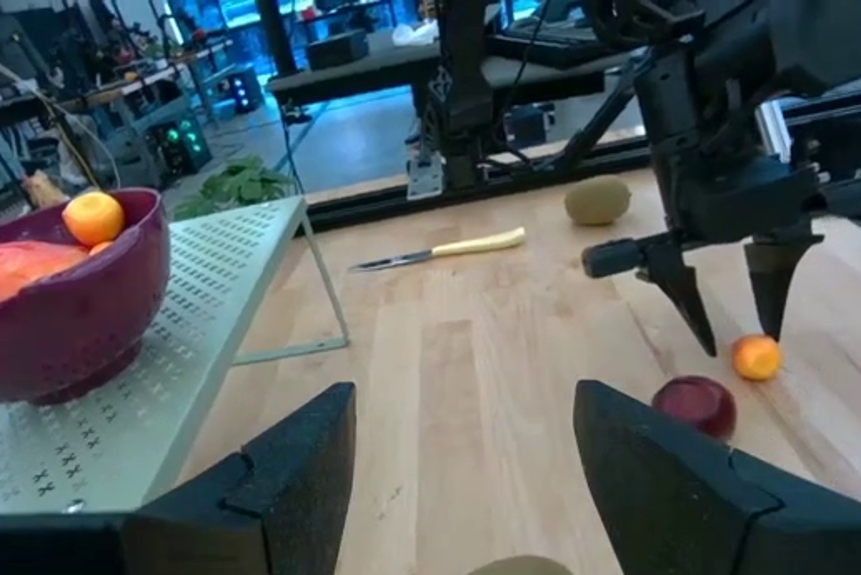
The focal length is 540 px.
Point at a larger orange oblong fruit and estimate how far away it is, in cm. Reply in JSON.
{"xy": [95, 217], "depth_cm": 30.6}
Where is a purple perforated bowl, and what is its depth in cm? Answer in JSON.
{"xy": [35, 349], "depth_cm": 22.2}
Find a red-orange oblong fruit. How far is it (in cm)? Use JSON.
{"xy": [2, 267], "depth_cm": 25.7}
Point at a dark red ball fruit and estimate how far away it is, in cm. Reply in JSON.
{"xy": [695, 399], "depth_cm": 32.7}
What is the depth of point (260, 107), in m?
5.390
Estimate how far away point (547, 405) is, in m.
0.404
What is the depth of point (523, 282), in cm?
55.5
